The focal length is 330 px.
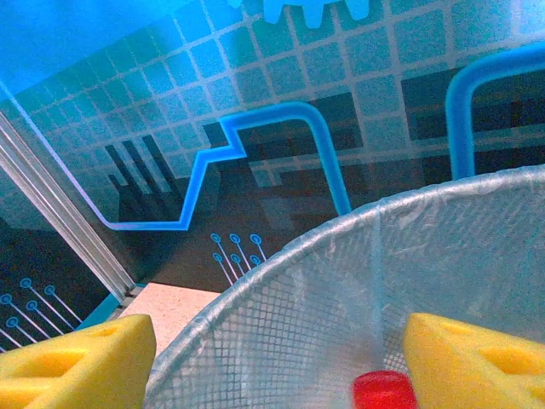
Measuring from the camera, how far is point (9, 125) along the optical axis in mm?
553

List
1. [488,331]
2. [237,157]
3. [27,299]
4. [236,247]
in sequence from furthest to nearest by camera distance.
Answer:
[27,299] → [236,247] → [237,157] → [488,331]

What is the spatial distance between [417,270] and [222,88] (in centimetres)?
26.6

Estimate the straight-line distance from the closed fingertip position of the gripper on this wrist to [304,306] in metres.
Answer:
0.051

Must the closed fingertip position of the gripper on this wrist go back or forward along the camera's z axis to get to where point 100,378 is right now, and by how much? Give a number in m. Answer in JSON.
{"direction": "back", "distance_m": 0.027}

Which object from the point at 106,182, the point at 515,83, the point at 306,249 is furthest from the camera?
the point at 106,182

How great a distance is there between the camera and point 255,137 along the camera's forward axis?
0.354 m

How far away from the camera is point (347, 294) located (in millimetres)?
148

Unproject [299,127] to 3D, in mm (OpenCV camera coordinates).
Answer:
(25, -78, 324)

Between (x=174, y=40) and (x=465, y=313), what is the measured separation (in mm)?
334

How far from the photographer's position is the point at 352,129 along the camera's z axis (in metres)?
0.301

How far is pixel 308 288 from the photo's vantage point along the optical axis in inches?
5.59

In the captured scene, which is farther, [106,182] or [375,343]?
[106,182]

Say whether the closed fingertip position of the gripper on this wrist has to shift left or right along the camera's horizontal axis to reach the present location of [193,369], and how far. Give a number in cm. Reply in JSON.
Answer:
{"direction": "left", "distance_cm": 3.0}

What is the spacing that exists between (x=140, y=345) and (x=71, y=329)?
70.9 cm

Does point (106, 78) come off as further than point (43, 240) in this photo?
No

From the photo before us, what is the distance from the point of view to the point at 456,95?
248 millimetres

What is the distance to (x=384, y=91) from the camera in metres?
0.270

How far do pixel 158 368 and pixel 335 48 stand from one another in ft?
0.838

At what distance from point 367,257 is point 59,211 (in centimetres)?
65.6

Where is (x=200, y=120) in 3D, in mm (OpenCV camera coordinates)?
(-82, -98, 374)

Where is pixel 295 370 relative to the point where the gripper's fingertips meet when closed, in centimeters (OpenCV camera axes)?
(0.8, 3.5, 4.9)

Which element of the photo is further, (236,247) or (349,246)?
(236,247)

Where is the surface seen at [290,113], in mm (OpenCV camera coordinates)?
(16, -90, 319)

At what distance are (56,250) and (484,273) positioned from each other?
71.0 cm

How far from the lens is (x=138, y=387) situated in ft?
0.274

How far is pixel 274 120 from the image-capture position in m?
0.332
